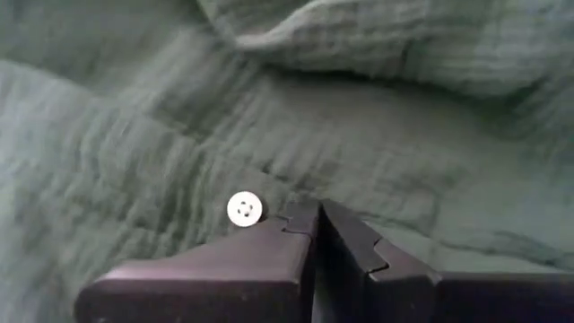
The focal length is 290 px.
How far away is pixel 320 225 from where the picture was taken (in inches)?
3.54

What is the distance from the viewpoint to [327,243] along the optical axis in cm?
8.7

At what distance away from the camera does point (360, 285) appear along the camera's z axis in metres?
0.06

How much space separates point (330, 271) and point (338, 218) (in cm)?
1.6

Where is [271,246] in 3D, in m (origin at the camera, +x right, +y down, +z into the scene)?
(-0.004, 0.018, 0.064)

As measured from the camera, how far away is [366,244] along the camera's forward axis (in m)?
0.07

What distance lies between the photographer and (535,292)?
0.112 feet

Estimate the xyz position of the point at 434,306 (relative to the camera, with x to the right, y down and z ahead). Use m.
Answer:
(0.018, 0.017, 0.035)

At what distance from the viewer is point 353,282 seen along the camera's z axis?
0.215ft

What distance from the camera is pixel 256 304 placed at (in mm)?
35

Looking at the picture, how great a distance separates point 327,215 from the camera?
90 millimetres

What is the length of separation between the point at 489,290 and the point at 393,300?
15mm

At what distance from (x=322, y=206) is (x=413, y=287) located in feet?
0.19

